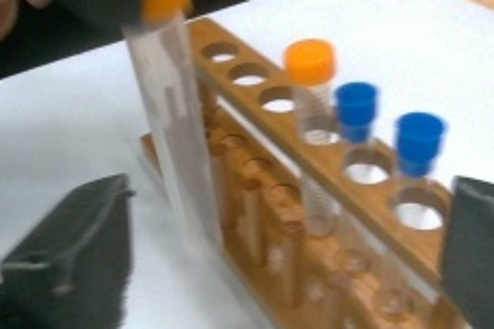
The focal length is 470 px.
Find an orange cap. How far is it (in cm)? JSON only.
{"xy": [308, 57], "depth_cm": 19.0}
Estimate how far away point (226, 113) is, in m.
0.347
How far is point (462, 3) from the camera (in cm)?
48.4
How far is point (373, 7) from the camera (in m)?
0.489
